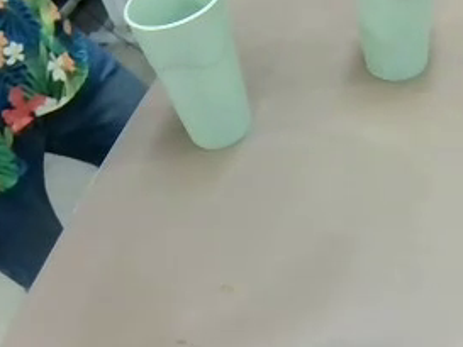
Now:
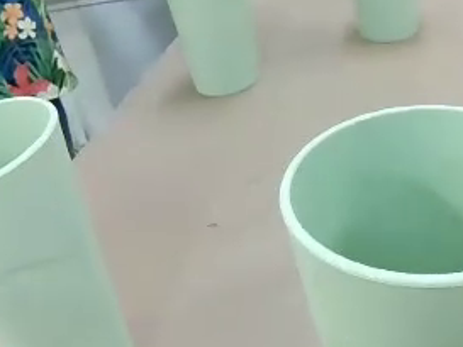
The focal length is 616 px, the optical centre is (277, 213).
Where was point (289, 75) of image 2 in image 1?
[282, 124]
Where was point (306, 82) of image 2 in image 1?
[297, 138]
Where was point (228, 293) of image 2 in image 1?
out of view
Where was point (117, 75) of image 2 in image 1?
out of view
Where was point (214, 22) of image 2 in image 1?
[198, 90]
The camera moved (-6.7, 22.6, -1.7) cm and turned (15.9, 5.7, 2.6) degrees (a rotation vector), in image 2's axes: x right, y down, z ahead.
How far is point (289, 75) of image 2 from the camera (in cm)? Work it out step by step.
Same point in image 1: (282, 124)
Lens distortion: small
With the camera's turn undone = (282, 124) rotated by (-15.9, -5.7, -2.6) degrees = (220, 297)
Shift in y = 297 - 75 = 222 px
Pixels from centre = 297 - 213 = 84 px
Depth = (focal length · move down - pixels from centre · move ahead) / shift = (616 · 22.6 - 84 · (-1.7)) / 222 = (13921.6 - (-142.8)) / 222 = 14064.4 / 222 = 63.4 cm
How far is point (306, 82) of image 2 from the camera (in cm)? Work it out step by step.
Same point in image 1: (297, 138)
Lens distortion: small
With the camera's turn undone = (297, 138) rotated by (-15.9, -5.7, -2.6) degrees = (236, 311)
Shift in y = 311 - 82 = 229 px
Pixels from centre = 311 - 213 = 98 px
Depth = (focal length · move down - pixels from centre · move ahead) / shift = (616 · 22.6 - 98 · (-1.7)) / 229 = (13921.6 - (-166.6)) / 229 = 14088.2 / 229 = 61.5 cm
